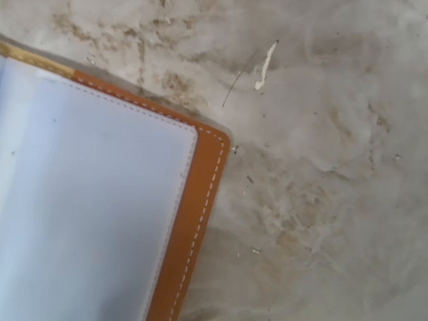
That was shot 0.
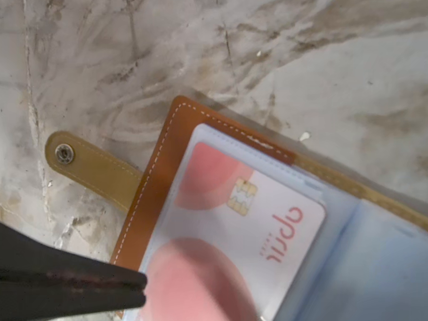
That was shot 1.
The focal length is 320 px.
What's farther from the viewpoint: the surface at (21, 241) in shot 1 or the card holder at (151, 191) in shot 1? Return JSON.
{"value": "card holder at (151, 191) in shot 1"}
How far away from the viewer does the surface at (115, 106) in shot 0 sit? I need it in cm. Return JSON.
{"value_cm": 9.6}
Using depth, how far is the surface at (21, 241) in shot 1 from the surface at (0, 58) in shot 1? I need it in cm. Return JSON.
{"value_cm": 20.9}
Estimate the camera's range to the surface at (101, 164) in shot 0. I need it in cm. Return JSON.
{"value_cm": 9.4}
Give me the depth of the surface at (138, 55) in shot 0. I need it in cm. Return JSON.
{"value_cm": 10.6}
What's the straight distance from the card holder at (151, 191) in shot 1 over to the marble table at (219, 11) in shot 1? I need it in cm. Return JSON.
{"value_cm": 7.9}
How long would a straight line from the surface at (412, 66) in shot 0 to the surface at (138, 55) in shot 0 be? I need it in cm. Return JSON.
{"value_cm": 12.0}
